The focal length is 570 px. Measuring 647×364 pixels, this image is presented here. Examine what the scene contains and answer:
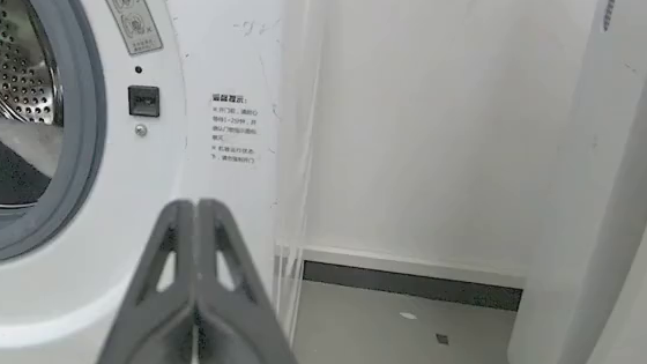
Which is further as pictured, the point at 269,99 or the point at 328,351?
the point at 328,351

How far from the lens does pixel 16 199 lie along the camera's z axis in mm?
555

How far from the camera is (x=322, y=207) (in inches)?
38.82

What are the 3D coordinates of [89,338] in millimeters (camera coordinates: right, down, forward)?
(-196, 134, 455)

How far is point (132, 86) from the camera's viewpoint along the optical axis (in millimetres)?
385

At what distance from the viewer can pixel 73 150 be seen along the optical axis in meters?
0.405

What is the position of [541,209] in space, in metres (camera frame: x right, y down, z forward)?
(0.318, 0.042, 0.951)

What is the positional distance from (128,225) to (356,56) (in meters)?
0.531

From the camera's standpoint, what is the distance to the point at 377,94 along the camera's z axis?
896mm

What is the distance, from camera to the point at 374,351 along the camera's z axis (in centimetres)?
91.2

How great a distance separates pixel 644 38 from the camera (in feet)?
1.825

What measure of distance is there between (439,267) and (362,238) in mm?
132

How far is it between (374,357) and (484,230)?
0.873ft

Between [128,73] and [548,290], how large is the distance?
567 millimetres

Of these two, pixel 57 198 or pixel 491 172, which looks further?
pixel 491 172

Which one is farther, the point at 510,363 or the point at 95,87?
the point at 510,363

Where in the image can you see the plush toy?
[13,160]

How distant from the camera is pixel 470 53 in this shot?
2.823 ft
